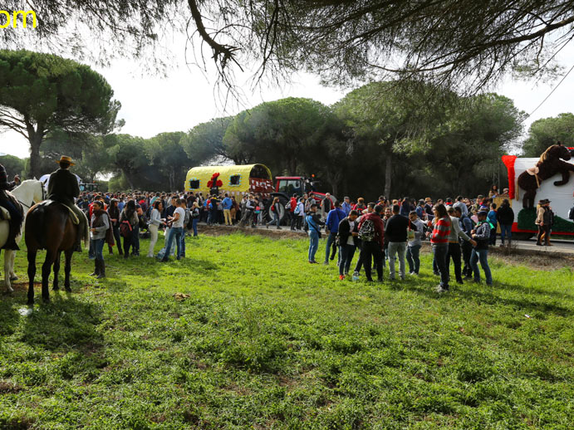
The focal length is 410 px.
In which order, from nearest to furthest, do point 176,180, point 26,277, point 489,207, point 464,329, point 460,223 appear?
1. point 464,329
2. point 26,277
3. point 460,223
4. point 489,207
5. point 176,180

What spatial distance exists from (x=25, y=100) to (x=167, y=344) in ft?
73.2

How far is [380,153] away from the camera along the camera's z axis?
34.8 metres

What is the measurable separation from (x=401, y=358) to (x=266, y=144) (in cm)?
3289

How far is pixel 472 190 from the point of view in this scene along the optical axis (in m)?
33.2

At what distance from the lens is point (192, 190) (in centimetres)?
2623

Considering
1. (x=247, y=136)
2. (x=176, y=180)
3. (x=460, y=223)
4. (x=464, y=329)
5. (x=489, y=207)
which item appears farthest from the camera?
(x=176, y=180)

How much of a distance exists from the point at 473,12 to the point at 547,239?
12764 mm

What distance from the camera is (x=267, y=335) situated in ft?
15.4

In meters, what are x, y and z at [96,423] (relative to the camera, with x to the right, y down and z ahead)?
(-1.32, 1.46, 2.71)

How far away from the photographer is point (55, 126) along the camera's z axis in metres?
25.0

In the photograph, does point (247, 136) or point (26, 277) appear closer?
point (26, 277)

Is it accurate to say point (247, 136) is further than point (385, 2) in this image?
Yes

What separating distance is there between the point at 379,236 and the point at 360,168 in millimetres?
29554

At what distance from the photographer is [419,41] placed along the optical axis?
481 centimetres

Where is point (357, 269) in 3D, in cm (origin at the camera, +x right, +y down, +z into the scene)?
(144, 114, 877)

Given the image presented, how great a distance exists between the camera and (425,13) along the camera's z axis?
4443 millimetres

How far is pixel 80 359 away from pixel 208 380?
4.25 ft

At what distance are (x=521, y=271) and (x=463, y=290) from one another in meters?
3.57

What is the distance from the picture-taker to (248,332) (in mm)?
4819

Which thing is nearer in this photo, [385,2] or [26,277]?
[385,2]

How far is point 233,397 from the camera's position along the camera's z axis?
3353mm

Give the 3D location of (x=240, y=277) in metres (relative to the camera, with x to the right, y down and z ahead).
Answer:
(-1.01, 1.34, 8.64)
